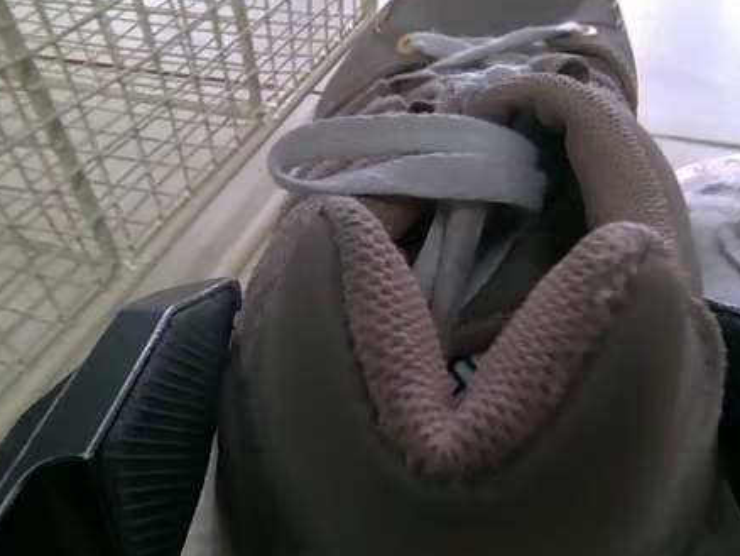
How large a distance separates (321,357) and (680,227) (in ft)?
0.145

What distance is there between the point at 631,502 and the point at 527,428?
13 mm

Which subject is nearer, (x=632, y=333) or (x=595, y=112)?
(x=632, y=333)

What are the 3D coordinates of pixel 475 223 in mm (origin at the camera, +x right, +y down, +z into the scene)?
(14, -7, 87)

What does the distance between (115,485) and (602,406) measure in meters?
0.045

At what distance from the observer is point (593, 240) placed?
0.067m

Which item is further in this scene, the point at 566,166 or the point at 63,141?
the point at 63,141

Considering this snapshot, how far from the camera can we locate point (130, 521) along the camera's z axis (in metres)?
0.063

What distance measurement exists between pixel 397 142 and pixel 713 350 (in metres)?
0.047

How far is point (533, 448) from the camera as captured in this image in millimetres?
59

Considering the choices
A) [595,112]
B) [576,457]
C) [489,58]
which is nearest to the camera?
[576,457]

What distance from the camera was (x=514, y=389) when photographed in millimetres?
61

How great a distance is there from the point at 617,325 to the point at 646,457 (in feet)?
0.043

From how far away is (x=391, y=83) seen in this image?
0.396ft

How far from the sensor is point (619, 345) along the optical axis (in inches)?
2.39

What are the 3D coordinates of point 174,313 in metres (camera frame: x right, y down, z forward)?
(-0.023, 0.004, 0.077)

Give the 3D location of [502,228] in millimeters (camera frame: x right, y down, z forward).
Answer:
(18, -7, 89)

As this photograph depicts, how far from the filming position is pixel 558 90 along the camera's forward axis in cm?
8.7

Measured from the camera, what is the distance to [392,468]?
61 millimetres

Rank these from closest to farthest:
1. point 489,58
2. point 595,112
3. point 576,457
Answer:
point 576,457
point 595,112
point 489,58

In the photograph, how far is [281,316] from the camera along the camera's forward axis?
73 mm

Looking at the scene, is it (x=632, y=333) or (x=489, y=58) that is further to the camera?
(x=489, y=58)

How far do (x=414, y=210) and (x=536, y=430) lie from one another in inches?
1.46
